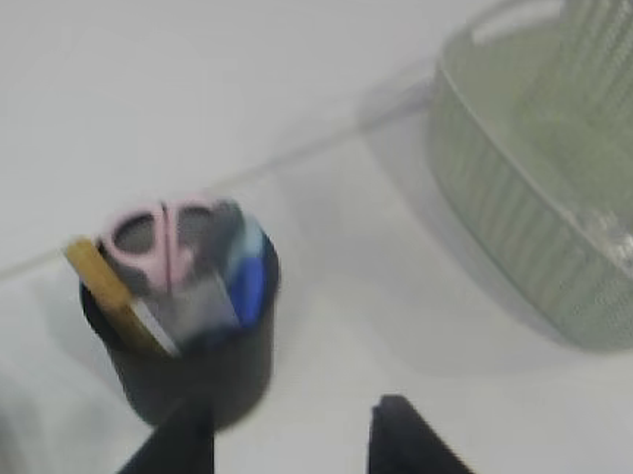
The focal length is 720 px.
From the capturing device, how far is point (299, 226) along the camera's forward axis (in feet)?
1.447

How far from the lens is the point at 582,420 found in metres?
0.379

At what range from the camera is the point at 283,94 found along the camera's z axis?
51.2cm

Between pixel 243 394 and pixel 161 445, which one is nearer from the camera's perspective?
pixel 161 445

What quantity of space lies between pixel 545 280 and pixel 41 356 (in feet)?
0.885

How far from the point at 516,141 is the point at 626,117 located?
0.068 m

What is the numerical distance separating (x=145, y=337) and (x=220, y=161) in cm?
20.8

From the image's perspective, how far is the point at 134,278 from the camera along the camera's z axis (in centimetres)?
29.7

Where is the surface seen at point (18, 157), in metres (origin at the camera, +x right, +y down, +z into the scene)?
(-0.194, -0.052, 0.464)

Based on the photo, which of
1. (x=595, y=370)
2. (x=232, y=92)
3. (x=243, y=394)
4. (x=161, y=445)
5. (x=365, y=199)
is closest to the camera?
(x=161, y=445)

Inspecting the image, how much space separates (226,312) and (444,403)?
0.150 m

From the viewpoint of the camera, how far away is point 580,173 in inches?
19.00

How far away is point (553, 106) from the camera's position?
0.505m

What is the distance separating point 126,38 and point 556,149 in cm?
31.6

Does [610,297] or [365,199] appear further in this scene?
[365,199]

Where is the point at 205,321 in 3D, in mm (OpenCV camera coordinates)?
(-44, 34, 285)

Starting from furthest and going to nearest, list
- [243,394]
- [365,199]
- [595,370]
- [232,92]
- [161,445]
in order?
[232,92]
[365,199]
[595,370]
[243,394]
[161,445]

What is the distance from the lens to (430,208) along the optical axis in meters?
0.456

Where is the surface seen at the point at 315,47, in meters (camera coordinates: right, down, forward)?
(-0.001, -0.141, 0.543)

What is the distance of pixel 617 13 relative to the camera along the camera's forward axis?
0.456 m

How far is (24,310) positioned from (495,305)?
0.872 feet

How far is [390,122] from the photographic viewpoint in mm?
502
